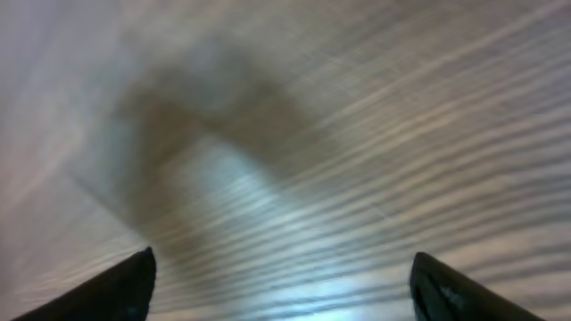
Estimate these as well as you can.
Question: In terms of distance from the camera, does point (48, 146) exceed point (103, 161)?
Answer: yes

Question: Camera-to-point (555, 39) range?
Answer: 139 mm

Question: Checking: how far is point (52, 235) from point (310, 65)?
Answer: 442 mm

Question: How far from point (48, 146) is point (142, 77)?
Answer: 219 mm

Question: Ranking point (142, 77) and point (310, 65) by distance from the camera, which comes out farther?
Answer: point (142, 77)

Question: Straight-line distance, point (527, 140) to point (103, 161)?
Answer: 381 mm

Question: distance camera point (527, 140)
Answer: 148 mm

